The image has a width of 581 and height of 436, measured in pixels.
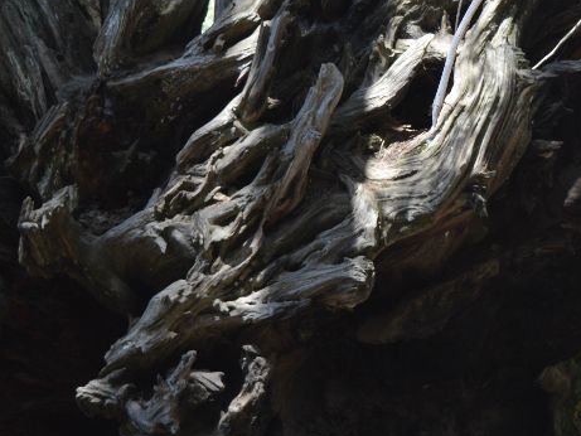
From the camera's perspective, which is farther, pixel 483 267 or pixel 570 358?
pixel 570 358

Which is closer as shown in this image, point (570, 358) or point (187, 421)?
point (187, 421)

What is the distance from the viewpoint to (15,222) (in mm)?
7462

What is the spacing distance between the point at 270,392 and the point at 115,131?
5.58 feet

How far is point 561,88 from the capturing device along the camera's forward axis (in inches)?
277

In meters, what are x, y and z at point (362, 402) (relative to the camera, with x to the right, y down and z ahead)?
(0.44, 1.12, 7.54)

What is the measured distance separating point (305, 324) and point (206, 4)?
6.59ft

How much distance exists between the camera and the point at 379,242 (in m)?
6.24

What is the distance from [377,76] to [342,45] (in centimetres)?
41

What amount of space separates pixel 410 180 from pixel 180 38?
175cm

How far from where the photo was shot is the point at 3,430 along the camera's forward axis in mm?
8284

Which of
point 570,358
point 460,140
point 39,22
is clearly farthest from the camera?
point 570,358

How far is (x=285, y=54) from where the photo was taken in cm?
682

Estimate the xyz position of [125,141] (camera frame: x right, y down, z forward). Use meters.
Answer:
(-0.92, -0.43, 7.09)

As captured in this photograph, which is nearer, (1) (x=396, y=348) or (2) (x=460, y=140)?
(2) (x=460, y=140)

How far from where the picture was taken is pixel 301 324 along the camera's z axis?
667 cm

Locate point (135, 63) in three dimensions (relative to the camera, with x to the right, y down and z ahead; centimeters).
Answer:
(-85, -85, 700)

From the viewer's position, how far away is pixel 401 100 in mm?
6691

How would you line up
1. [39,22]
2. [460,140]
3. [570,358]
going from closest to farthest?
[460,140]
[39,22]
[570,358]

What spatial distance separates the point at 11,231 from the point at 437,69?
271cm

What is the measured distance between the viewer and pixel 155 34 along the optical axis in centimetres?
708

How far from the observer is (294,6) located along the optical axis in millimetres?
6839

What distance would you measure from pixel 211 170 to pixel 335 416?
5.58 feet
